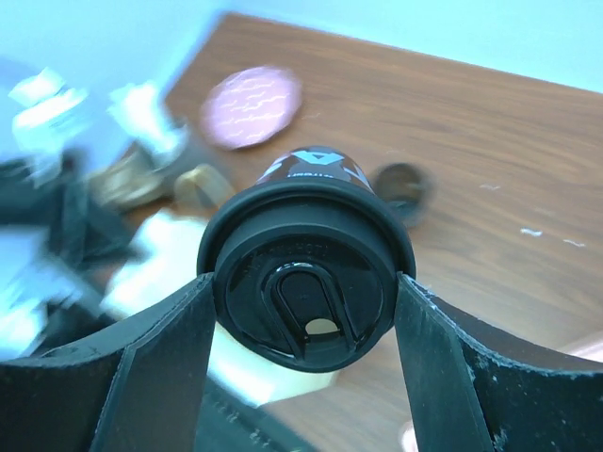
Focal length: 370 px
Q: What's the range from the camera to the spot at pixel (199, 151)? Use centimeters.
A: 63 centimeters
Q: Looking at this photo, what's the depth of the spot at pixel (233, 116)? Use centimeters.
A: 79 centimeters
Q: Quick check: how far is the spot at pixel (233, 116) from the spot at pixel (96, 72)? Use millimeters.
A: 297 millimeters
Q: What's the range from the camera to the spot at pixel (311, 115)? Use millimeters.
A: 742 millimeters
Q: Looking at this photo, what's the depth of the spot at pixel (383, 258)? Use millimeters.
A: 132 millimeters
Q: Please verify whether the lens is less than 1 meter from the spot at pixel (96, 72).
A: yes
